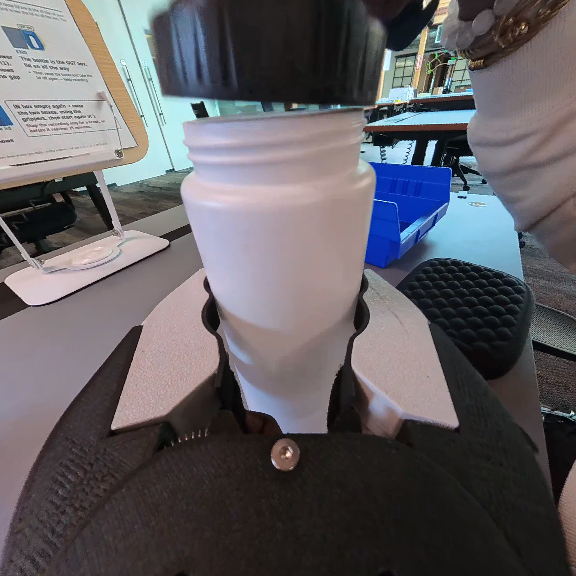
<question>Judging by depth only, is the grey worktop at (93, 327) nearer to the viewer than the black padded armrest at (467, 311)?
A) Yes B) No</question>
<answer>B</answer>
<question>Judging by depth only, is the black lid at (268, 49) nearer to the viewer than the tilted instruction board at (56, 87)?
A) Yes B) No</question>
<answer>A</answer>
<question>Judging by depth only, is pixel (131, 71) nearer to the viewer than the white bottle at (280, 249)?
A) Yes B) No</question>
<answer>B</answer>
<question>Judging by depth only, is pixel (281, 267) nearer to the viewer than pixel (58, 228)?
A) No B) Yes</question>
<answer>B</answer>
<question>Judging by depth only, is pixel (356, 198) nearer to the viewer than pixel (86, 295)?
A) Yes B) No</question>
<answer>A</answer>
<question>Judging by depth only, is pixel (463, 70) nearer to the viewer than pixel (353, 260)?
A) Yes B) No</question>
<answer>B</answer>
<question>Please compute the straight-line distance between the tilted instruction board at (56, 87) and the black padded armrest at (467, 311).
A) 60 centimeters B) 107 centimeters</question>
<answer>A</answer>
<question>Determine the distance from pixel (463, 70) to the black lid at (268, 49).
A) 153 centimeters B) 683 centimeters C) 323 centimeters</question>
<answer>B</answer>
